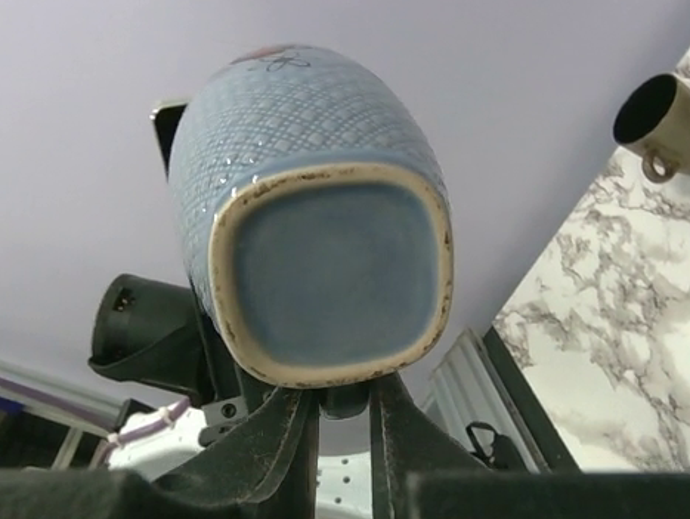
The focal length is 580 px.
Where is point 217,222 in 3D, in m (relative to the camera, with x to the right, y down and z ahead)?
(-0.020, -0.006, 0.095)

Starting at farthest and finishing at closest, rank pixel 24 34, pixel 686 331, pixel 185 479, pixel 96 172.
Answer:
pixel 96 172 → pixel 24 34 → pixel 686 331 → pixel 185 479

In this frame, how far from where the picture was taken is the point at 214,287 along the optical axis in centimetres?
10.0

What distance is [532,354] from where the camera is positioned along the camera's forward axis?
623 millimetres

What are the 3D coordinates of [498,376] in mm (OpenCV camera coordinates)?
(181, 137, 669)

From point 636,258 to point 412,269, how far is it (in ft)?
1.677

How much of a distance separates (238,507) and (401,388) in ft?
0.213

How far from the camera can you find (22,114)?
61.3 cm

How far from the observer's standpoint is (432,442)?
86mm

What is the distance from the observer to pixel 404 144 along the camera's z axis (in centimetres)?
10.4

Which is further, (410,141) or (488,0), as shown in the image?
(488,0)

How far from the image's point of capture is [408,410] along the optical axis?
0.332 ft

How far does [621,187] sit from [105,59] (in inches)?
21.50

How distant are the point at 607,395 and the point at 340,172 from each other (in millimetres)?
489

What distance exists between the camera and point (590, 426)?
1.652 feet

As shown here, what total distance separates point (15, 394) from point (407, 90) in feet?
1.923

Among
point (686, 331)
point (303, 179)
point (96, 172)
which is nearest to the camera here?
point (303, 179)

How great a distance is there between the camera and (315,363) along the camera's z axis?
109 millimetres

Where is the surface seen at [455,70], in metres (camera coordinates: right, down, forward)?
(0.120, -0.203, 0.631)

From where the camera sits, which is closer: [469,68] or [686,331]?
[686,331]

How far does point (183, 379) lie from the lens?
313 mm

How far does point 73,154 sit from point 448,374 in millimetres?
518

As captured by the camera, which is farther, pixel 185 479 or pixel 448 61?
pixel 448 61
